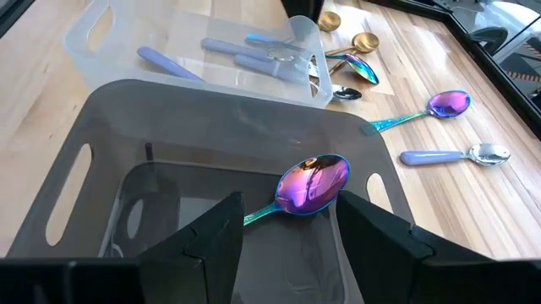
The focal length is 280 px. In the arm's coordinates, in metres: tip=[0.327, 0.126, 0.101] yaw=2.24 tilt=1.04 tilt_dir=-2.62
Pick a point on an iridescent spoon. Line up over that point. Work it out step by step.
Iridescent spoon: at (310, 184)
Where the gripper would land: (244, 274)
Offset right in the image ≈ 0.040 m
Offset up in the image ≈ 0.056 m
Image right, in the arm's axes = (cos(yaw), sin(yaw)) = (cos(2.24), sin(2.24)) = (-0.620, 0.784)
Image up, in the arm's axes = (-sin(yaw), cos(yaw)) = (-0.784, -0.620)
Move = offset right × image right + offset up × image up = 0.040 × (-0.620, 0.784) + 0.056 × (-0.784, -0.620) = (-0.069, -0.003) m
New position = tip + move = (0.327, 0.126) + (-0.069, -0.003) = (0.258, 0.123) m
Length of the move = √((-0.069)² + (-0.003)²) = 0.069 m
Lined up before the move (within 0.02 m)? 0.069 ≥ 0.02, so no
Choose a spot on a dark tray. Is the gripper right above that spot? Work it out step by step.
Dark tray: at (147, 122)
Where the gripper would land: (244, 274)
Offset right in the image ≈ -0.083 m
Offset up in the image ≈ 0.085 m
Image right, in the arm's axes = (cos(yaw), sin(yaw)) = (cos(2.24), sin(2.24)) = (-0.620, 0.784)
Image up, in the arm's axes = (-sin(yaw), cos(yaw)) = (-0.784, -0.620)
Move = offset right × image right + offset up × image up = -0.083 × (-0.620, 0.784) + 0.085 × (-0.784, -0.620) = (-0.015, -0.118) m
New position = tip + move = (0.327, 0.126) + (-0.015, -0.118) = (0.312, 0.008) m
Length of the move = √((-0.015)² + (-0.118)²) = 0.119 m
Lined up (within 0.02 m)? 0.119 ≥ 0.02, so no
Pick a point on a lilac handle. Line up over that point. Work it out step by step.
Lilac handle: at (412, 157)
Where the gripper would land: (244, 274)
Offset right in the image ≈ 0.188 m
Offset up in the image ≈ 0.137 m
Image right, in the arm's axes = (cos(yaw), sin(yaw)) = (cos(2.24), sin(2.24)) = (-0.620, 0.784)
Image up, in the arm's axes = (-sin(yaw), cos(yaw)) = (-0.784, -0.620)
Move = offset right × image right + offset up × image up = 0.188 × (-0.620, 0.784) + 0.137 × (-0.784, -0.620) = (-0.224, 0.062) m
New position = tip + move = (0.327, 0.126) + (-0.224, 0.062) = (0.103, 0.188) m
Length of the move = √((-0.224)² + 0.062²) = 0.232 m
Lined up before the move (within 0.02 m)? 0.232 ≥ 0.02, so no
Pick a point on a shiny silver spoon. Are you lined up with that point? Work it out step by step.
Shiny silver spoon: at (487, 154)
Where the gripper would land: (244, 274)
Offset right in the image ≈ 0.305 m
Offset up in the image ≈ 0.159 m
Image right, in the arm's axes = (cos(yaw), sin(yaw)) = (cos(2.24), sin(2.24)) = (-0.620, 0.784)
Image up, in the arm's axes = (-sin(yaw), cos(yaw)) = (-0.784, -0.620)
Move = offset right × image right + offset up × image up = 0.305 × (-0.620, 0.784) + 0.159 × (-0.784, -0.620) = (-0.314, 0.141) m
New position = tip + move = (0.327, 0.126) + (-0.314, 0.141) = (0.013, 0.267) m
Length of the move = √((-0.314)² + 0.141²) = 0.344 m
Lined up (within 0.02 m)? 0.344 ≥ 0.02, so no
